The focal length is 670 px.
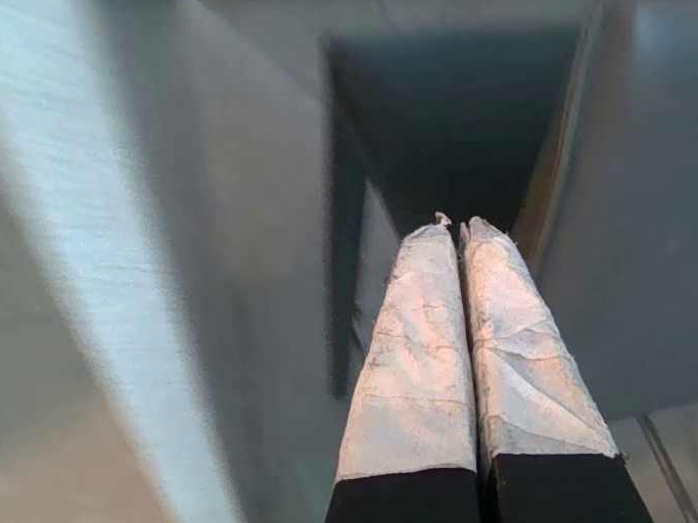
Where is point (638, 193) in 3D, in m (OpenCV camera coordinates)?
(0.112, -0.026, 0.251)

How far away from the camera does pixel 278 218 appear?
4.372ft

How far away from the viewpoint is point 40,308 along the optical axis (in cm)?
117.1

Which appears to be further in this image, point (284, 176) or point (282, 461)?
point (284, 176)

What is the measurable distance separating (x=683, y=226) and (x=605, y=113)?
0.250ft

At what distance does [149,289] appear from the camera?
287mm

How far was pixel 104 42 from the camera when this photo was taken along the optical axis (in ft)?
0.711

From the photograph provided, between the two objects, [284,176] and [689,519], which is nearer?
[689,519]

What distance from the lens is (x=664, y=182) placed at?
9.75 inches

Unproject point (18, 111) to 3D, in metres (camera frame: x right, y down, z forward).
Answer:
(-0.103, -0.047, 0.218)

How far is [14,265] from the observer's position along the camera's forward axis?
124.7 centimetres

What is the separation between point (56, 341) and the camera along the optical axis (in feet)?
3.678

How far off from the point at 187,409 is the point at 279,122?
127.4cm

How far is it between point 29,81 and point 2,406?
96.7cm

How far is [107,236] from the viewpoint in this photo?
0.263 metres

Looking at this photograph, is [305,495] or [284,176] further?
[284,176]

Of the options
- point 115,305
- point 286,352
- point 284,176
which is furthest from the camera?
point 284,176

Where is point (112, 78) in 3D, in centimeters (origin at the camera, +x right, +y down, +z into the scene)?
(-7.5, -5.9, 22.1)

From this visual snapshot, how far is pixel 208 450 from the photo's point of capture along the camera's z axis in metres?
0.379

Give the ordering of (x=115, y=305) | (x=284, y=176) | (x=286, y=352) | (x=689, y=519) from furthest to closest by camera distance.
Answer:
(x=284, y=176), (x=286, y=352), (x=689, y=519), (x=115, y=305)

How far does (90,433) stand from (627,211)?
0.932 m

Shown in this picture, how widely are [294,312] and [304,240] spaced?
0.176 m

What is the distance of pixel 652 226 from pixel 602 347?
0.086 metres
